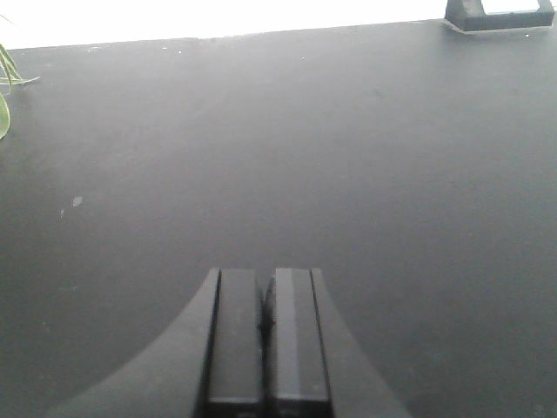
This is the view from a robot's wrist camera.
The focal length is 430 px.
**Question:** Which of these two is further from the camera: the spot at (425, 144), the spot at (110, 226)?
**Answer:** The spot at (425, 144)

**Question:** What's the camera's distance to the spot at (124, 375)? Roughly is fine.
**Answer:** 7 cm

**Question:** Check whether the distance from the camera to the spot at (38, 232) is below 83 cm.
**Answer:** Yes

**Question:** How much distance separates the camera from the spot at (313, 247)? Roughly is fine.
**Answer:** 32 cm

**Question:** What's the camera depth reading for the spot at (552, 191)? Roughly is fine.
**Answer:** 36 cm

